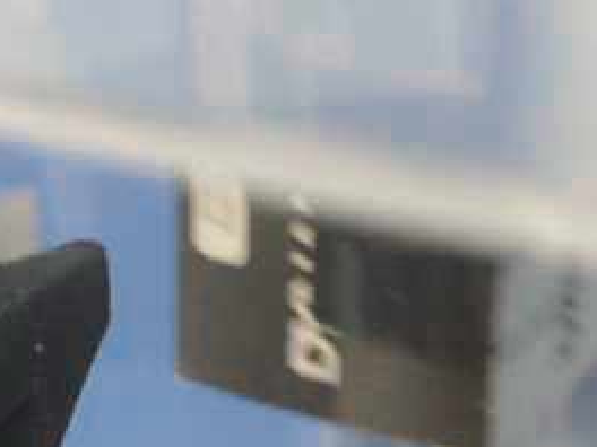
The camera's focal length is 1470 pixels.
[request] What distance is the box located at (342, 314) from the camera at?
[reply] 18.0 cm
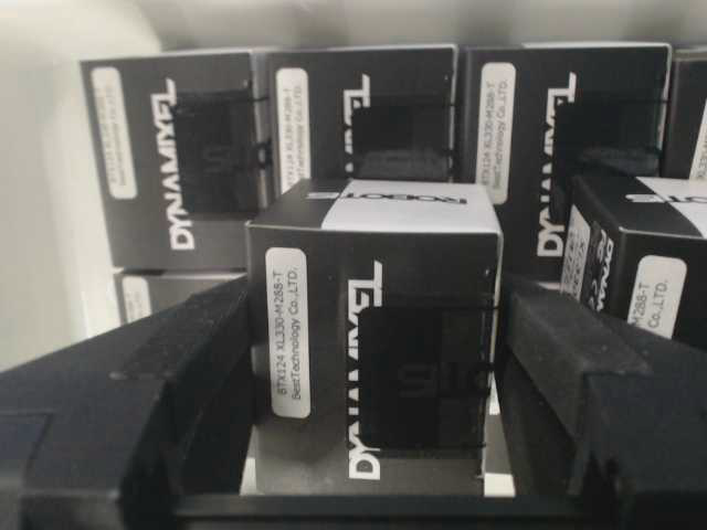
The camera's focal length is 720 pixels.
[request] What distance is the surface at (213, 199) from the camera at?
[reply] 17.9 cm
